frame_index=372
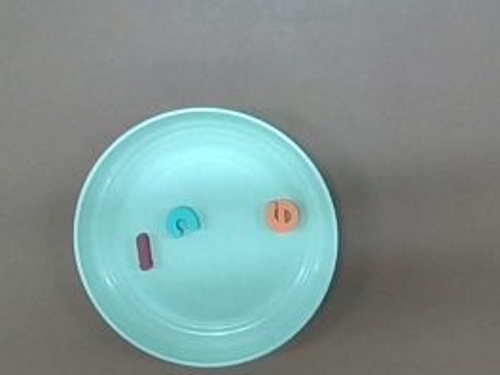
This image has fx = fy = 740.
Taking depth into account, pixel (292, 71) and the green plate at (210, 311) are 198 millimeters apart.
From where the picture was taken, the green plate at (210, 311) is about 581 millimeters away.
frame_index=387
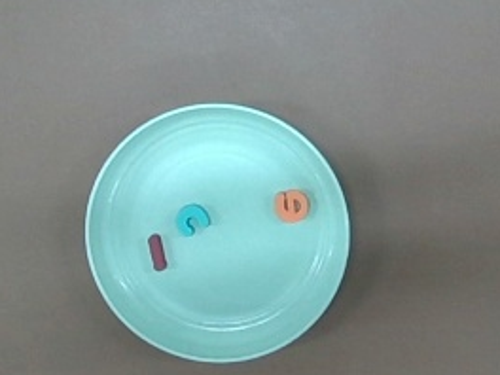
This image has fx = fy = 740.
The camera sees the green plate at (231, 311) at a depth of 581 millimeters.
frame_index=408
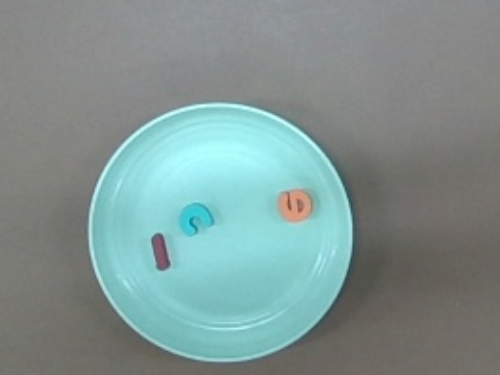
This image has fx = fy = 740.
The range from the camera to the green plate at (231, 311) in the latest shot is 581 millimeters.
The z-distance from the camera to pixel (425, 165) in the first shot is 561 millimeters.
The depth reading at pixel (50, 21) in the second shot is 561 millimeters.
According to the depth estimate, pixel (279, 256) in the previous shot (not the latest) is 572 millimeters from the camera.
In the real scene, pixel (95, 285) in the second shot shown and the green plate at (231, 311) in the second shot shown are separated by 111 millimeters, point to point.
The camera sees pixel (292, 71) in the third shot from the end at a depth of 556 millimeters.
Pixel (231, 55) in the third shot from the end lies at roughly 557 millimeters from the camera.
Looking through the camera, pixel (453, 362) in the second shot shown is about 584 millimeters away.
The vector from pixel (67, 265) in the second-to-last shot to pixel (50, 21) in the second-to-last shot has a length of 192 millimeters.
